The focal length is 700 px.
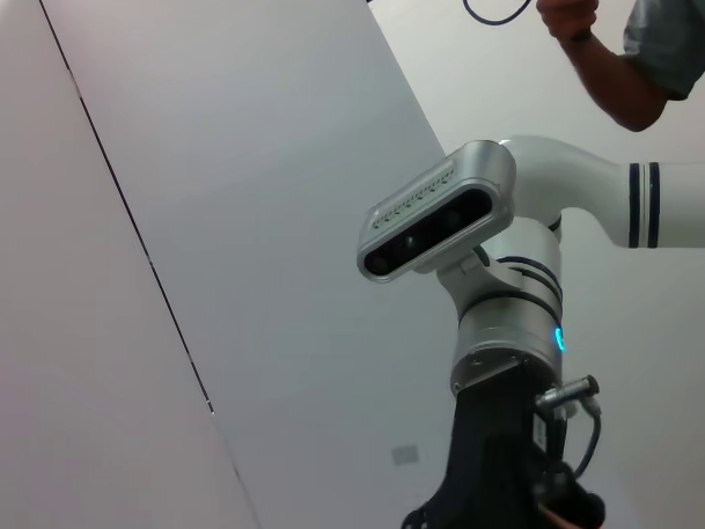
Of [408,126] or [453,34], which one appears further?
[453,34]

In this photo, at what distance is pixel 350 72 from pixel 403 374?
40.6 cm

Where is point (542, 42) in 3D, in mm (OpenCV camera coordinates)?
(435, -511, 1644)

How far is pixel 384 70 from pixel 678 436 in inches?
40.19

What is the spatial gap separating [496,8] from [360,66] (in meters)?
0.861

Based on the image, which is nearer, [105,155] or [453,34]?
[105,155]

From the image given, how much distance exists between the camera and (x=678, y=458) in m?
1.463

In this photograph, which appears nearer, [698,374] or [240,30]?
[240,30]

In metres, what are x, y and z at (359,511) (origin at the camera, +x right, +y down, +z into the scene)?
(0.009, 0.309, 0.884)

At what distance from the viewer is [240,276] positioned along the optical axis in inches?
37.82

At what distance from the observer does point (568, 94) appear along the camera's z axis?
1629 millimetres

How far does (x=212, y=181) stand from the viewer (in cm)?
98.7

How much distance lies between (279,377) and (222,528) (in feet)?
0.641

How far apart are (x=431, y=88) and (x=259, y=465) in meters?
1.099

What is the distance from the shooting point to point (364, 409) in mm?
895

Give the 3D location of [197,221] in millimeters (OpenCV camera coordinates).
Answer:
(-217, -60, 986)

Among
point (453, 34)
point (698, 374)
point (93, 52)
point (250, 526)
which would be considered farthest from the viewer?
point (453, 34)

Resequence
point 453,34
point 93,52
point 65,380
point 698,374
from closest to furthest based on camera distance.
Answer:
point 65,380 → point 93,52 → point 698,374 → point 453,34

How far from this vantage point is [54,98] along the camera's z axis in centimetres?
99.8

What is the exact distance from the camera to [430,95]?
1.721m

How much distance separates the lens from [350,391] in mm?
903

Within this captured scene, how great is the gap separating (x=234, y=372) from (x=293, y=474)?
0.155m

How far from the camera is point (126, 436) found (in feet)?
2.610
